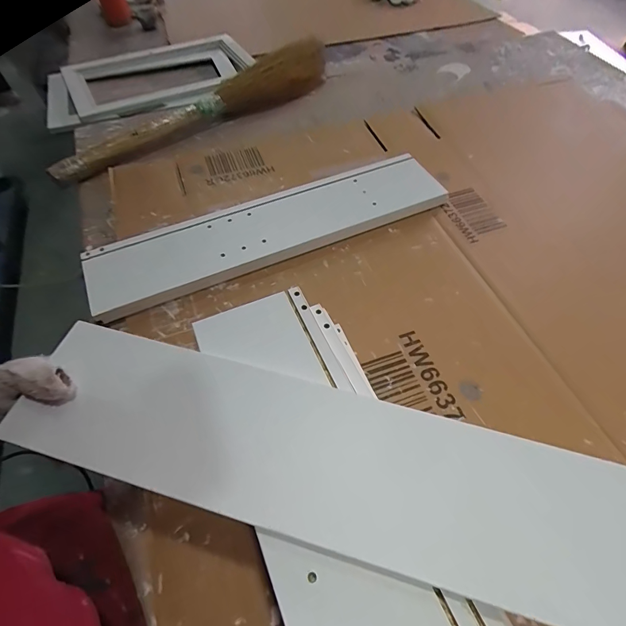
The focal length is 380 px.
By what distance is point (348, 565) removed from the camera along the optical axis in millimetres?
273

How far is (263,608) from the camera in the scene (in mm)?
336

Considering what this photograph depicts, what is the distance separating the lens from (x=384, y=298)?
534 mm

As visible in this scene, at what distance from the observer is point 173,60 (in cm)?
86.0

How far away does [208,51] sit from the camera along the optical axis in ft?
2.94

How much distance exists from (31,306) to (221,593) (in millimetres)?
1499

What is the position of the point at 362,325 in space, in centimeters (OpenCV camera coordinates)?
(6.7, 1.8, 51.2)

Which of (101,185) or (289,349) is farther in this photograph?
(101,185)

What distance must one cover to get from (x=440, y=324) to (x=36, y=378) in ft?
1.46

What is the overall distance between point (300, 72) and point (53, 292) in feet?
3.95

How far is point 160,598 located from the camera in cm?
34.2

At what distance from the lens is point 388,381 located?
45.8 centimetres

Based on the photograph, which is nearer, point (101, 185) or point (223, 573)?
point (223, 573)

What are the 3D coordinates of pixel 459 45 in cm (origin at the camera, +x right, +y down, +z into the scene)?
(37.7, -68.9, 97.1)

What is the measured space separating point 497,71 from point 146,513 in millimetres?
1097

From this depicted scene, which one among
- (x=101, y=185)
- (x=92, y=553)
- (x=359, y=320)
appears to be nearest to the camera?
(x=92, y=553)

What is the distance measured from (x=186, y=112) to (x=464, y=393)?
2.289ft

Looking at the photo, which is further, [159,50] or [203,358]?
[159,50]

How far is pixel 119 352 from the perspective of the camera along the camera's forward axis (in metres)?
0.35

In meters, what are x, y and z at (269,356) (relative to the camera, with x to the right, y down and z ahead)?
(-0.041, 0.041, 0.353)

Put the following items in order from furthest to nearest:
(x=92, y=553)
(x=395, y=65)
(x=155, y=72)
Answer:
(x=395, y=65)
(x=155, y=72)
(x=92, y=553)

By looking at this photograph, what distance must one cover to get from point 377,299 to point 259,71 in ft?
1.79

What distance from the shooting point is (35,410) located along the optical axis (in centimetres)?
32.6
